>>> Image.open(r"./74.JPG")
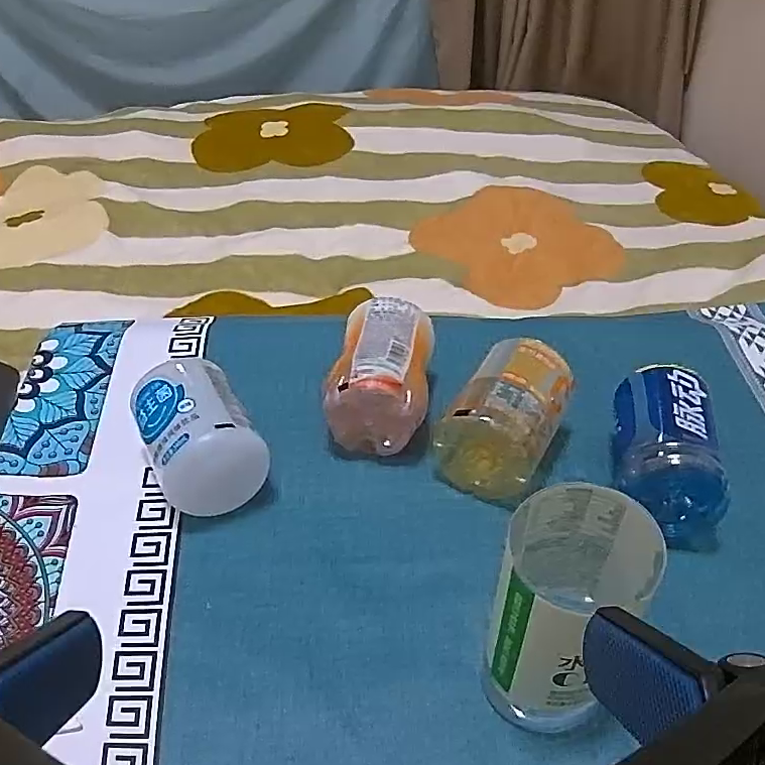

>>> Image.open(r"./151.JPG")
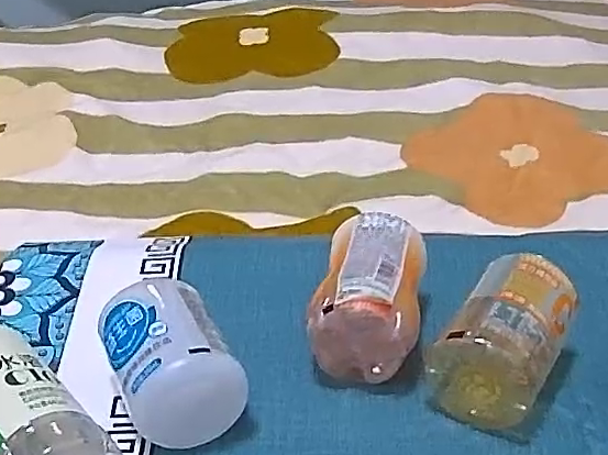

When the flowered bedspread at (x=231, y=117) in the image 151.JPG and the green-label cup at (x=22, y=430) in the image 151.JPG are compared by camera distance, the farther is the flowered bedspread.
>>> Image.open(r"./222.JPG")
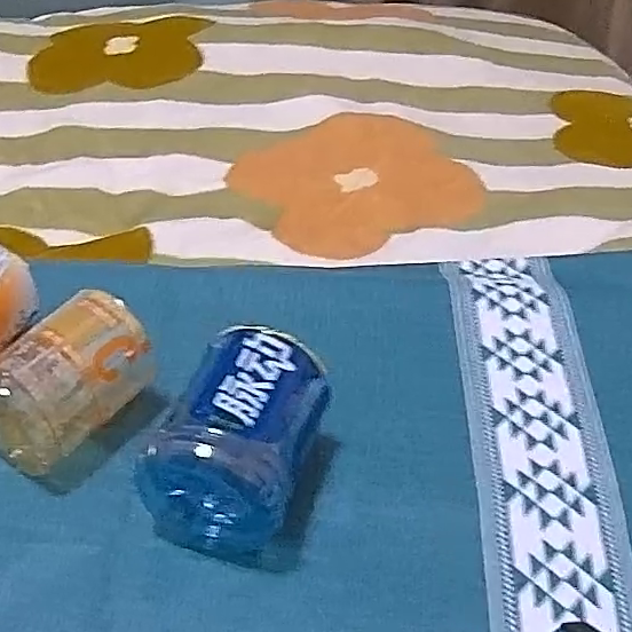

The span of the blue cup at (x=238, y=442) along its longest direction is 4.0 inches.
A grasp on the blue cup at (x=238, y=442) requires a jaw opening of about 2.4 inches.
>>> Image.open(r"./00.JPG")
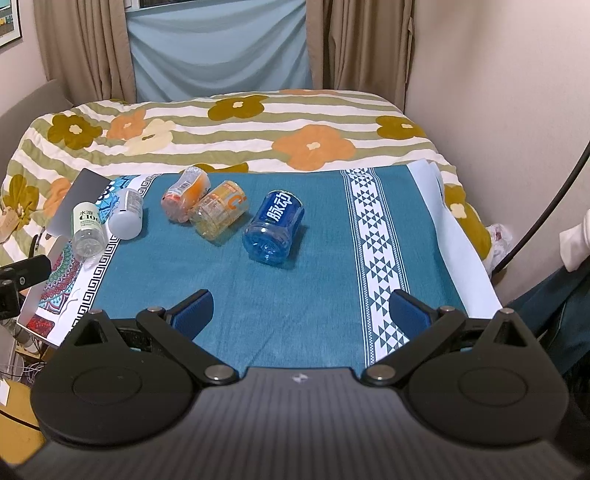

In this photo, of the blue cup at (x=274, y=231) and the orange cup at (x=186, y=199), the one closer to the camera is the blue cup.
